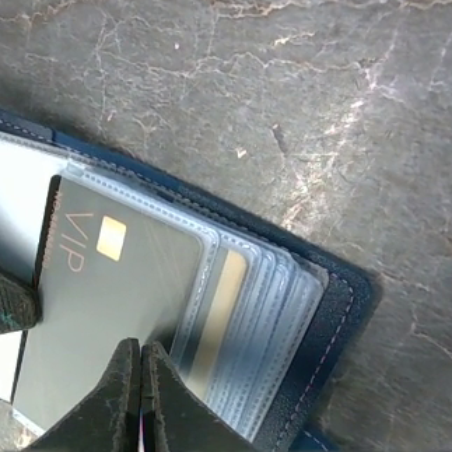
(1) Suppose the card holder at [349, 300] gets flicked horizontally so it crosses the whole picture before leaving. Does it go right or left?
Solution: left
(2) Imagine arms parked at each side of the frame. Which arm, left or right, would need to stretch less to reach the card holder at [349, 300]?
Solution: right
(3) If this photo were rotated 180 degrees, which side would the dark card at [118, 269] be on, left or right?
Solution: right
